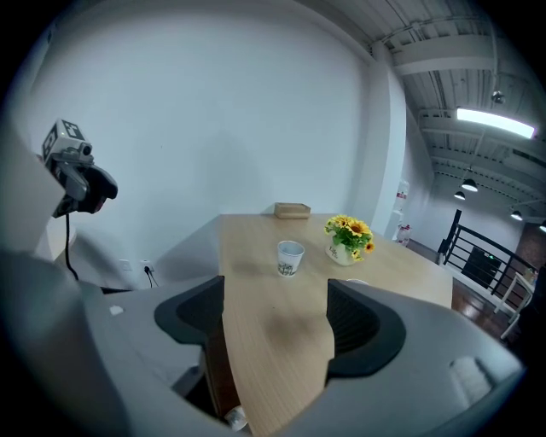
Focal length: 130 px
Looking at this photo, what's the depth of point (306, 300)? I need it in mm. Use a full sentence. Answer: Relative to the camera, point (306, 300) sits at a depth of 278 millimetres.
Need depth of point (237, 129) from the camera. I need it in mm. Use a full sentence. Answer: The camera is separated from point (237, 129) by 650 millimetres.
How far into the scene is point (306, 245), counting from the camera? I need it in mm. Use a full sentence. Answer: The depth of point (306, 245) is 536 millimetres.
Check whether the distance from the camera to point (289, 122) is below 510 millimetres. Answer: No
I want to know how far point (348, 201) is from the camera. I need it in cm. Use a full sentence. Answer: Looking through the camera, point (348, 201) is about 119.7 centimetres away.
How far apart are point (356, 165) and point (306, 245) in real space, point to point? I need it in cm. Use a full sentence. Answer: A straight line from point (356, 165) to point (306, 245) would be 106.1 centimetres long.
